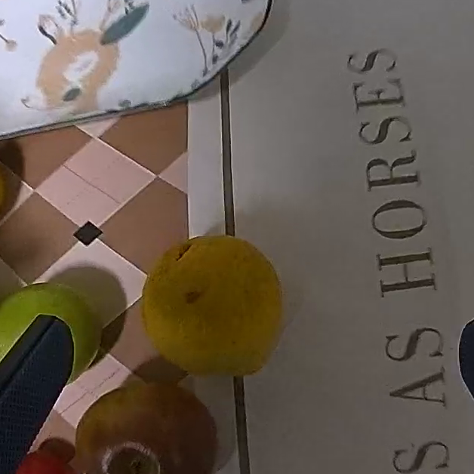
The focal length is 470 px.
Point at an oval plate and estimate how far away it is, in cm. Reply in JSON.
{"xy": [127, 19], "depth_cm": 29.2}
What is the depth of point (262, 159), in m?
0.256
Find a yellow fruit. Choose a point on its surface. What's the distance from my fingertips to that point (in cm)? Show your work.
Where the fingertips would meet: pixel (272, 314), depth ~ 12.9 cm
Yellow fruit: pixel (212, 294), depth ~ 17.7 cm
Forward = object depth - fingertip depth = 17.7 - 12.9 = 4.8 cm
Right of the fingertips ~ -2.3 cm
Down from the fingertips ~ 0.6 cm
Straight-line distance = sqrt(forward**2 + right**2 + down**2) = sqrt(4.8**2 + (-2.3)**2 + 0.6**2) = 5.4 cm
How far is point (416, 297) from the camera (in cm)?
22.3
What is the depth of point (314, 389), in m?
0.215
